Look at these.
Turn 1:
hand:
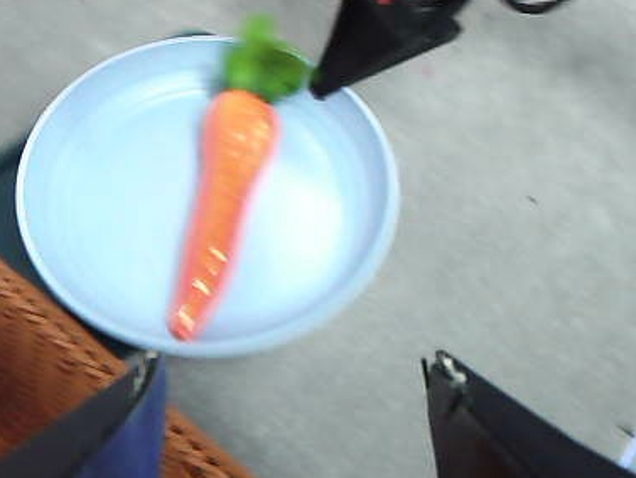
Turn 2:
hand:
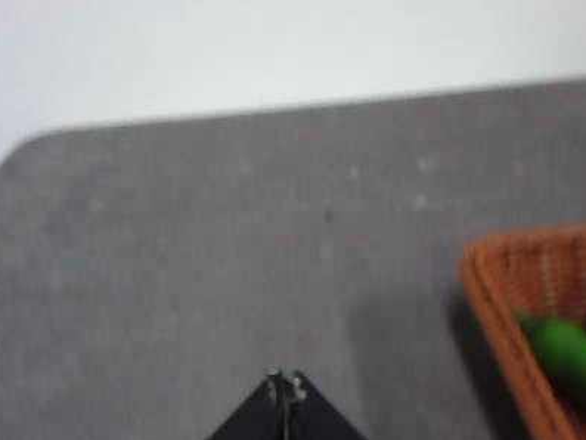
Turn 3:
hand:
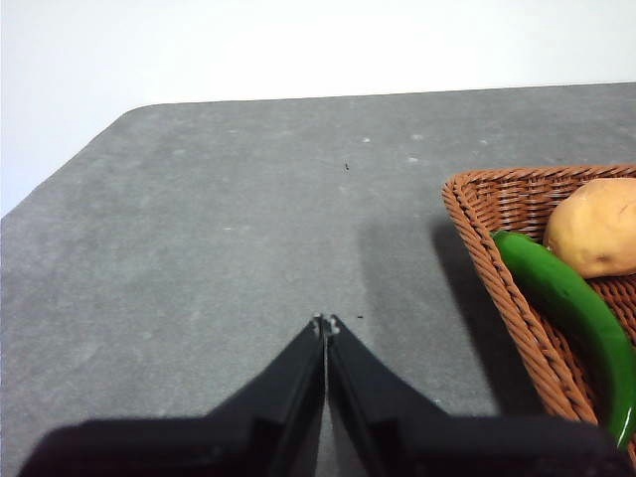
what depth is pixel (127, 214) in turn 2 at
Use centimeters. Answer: About 58.8 centimeters
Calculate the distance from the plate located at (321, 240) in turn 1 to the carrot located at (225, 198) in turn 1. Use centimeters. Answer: About 6.8 centimeters
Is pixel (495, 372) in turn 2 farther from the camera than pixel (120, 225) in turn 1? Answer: No
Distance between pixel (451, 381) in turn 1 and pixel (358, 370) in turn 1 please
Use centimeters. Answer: About 33.0 centimeters
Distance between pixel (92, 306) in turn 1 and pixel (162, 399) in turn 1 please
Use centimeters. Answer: About 29.0 centimeters
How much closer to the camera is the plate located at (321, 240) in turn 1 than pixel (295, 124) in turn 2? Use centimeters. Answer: 27.1 centimeters
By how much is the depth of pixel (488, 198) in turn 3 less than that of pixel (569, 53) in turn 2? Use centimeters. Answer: 44.7 centimeters
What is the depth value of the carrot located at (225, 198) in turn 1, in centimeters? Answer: About 44.9 centimeters
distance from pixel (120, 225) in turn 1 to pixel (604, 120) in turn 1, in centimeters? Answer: About 36.9 centimeters
